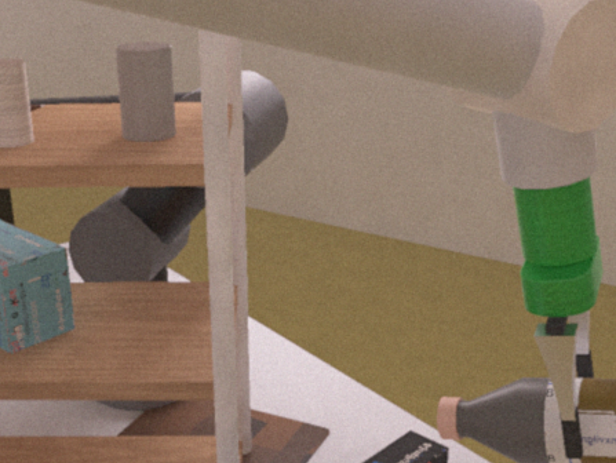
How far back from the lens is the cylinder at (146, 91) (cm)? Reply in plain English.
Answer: The camera is 70.7 centimetres from the cylinder at (146, 91).
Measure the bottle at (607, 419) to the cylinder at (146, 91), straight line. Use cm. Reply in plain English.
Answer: The distance is about 39.8 centimetres.
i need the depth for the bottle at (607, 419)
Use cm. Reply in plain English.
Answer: Maybe 60.1 centimetres.
